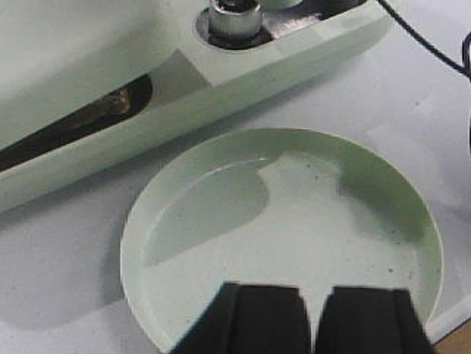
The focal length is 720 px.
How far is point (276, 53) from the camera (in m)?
0.463
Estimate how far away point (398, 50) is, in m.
0.567
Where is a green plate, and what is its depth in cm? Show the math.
Position in the image: (301, 207)
Endpoints: (121, 250), (430, 214)
Apparent size = sqrt((430 - 121)^2 + (250 - 214)^2) = 311 px
Actual size ≈ 18.4 cm
Depth = focal length * actual size / apparent size = 720 * 18.4 / 311 = 42.6 cm
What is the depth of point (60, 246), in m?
0.429
